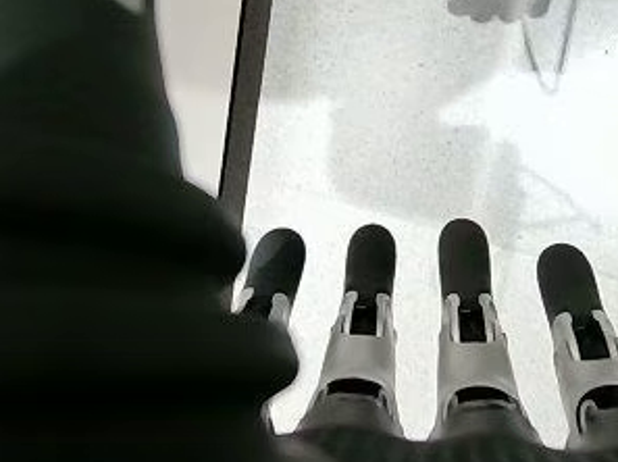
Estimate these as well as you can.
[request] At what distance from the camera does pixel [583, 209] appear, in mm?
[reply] It's 568mm away.
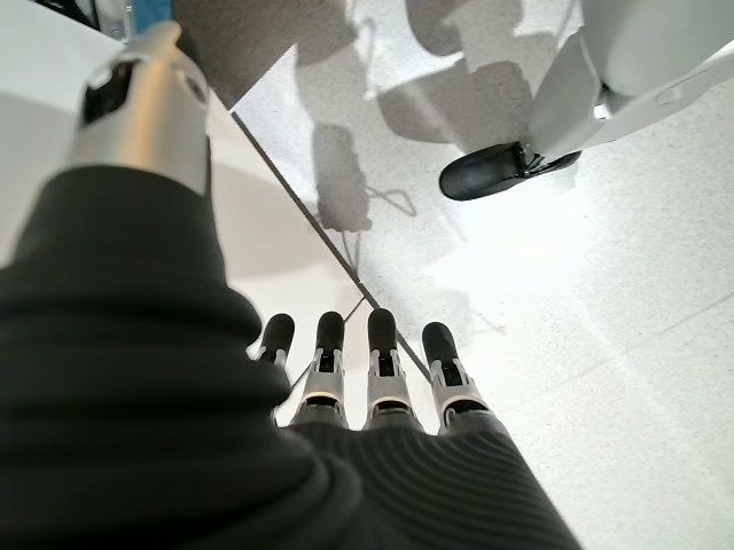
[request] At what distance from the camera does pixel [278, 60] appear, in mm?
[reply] It's 602mm away.
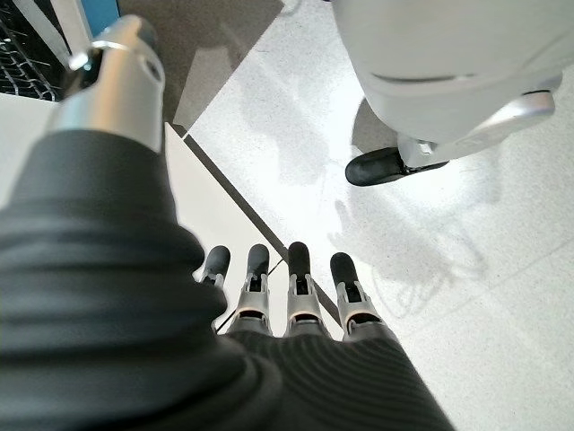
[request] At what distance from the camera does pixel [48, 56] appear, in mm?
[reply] It's 553mm away.
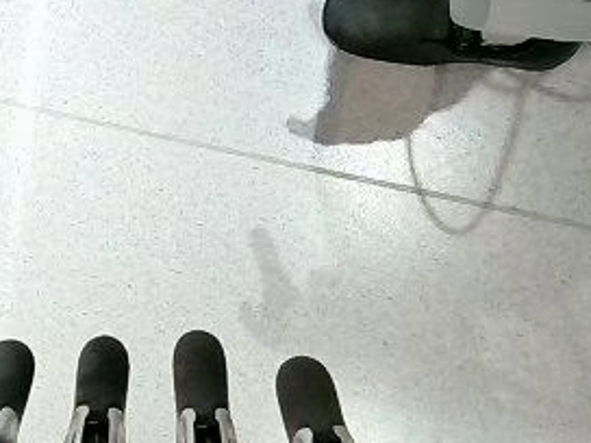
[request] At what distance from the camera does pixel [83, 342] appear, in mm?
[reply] It's 682mm away.
